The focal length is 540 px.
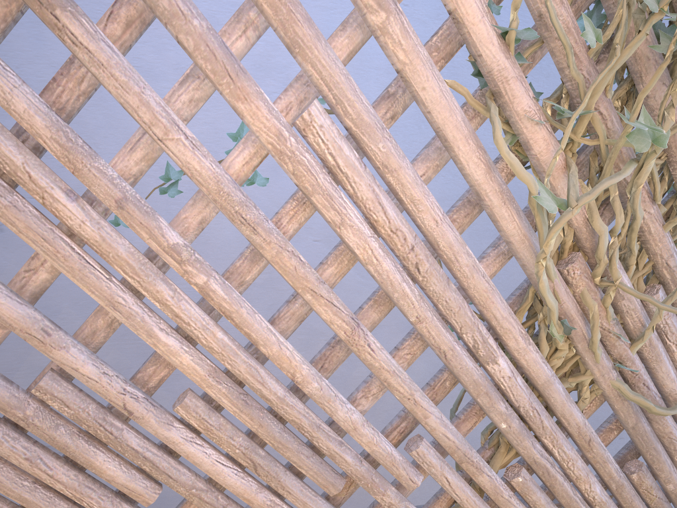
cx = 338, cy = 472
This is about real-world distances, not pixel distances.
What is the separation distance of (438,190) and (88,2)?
1.21 meters

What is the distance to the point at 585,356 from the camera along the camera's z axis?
79cm

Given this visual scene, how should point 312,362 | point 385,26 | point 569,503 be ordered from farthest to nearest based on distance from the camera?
point 569,503, point 312,362, point 385,26

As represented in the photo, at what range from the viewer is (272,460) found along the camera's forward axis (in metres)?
0.70

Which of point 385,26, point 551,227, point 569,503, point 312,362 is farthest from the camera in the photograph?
point 569,503

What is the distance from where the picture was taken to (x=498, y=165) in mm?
698

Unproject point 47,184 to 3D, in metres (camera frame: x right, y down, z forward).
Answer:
(-0.27, -0.27, 0.51)

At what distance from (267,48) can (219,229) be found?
1.82 ft

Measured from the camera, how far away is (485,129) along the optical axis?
1.94 metres

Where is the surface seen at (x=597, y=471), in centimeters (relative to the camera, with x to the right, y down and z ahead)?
(43, 0, 91)

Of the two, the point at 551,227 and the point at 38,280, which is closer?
the point at 38,280

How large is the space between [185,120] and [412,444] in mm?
468

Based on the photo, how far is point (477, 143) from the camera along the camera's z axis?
0.62 metres

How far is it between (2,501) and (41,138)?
378 millimetres

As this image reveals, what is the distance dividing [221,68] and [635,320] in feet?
2.05

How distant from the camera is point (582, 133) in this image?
672 millimetres

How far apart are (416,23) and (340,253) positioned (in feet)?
5.34

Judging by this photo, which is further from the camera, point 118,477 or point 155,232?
point 118,477

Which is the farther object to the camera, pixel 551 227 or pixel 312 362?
pixel 312 362

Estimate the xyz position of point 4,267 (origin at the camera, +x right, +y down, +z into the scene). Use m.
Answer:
(-1.11, -0.68, 1.81)

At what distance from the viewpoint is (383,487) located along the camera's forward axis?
2.51 ft

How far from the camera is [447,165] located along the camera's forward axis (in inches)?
77.1

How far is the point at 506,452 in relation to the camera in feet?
2.79
